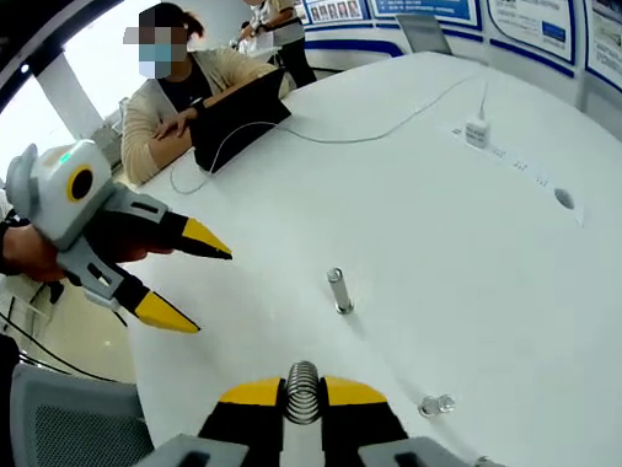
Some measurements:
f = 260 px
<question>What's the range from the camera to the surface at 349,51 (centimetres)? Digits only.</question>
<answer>246.2</answer>
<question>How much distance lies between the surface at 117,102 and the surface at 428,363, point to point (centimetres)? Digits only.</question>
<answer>452.6</answer>
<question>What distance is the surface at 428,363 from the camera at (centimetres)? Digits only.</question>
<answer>17.6</answer>
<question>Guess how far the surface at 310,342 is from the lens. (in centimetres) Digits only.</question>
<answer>21.4</answer>
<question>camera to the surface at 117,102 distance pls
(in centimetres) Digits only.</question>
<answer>275.1</answer>
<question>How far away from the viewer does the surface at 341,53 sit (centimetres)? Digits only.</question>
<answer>259.3</answer>
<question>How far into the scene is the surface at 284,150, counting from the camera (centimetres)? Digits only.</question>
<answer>44.0</answer>
